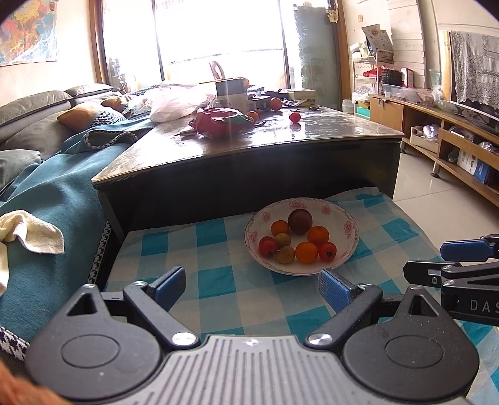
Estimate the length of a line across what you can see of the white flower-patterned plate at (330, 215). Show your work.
Real size ≈ 17.8 cm
Opposite edges: (245, 240), (358, 232)
Size in the image = sqrt((358 - 245)^2 + (240 - 232)^2) = 113 px
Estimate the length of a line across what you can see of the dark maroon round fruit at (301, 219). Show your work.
Real size ≈ 4.1 cm
Opposite edges: (291, 229), (309, 212)
Size in the image = sqrt((309 - 291)^2 + (229 - 212)^2) = 25 px
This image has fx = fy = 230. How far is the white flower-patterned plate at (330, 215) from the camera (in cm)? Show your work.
Distance = focal length * real size / size in the image = 230 * 17.8 / 113 = 36.2 cm
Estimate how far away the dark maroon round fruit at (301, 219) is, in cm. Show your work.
Distance = focal length * real size / size in the image = 230 * 4.1 / 25 = 37.7 cm
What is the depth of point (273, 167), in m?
0.405
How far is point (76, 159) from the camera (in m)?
0.565
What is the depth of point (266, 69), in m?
2.346
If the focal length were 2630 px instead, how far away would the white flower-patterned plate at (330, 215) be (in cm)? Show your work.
Distance = focal length * real size / size in the image = 2630 * 17.8 / 113 = 414.3 cm
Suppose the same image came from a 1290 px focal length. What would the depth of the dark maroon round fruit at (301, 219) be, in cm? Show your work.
Distance = focal length * real size / size in the image = 1290 * 4.1 / 25 = 211.6 cm
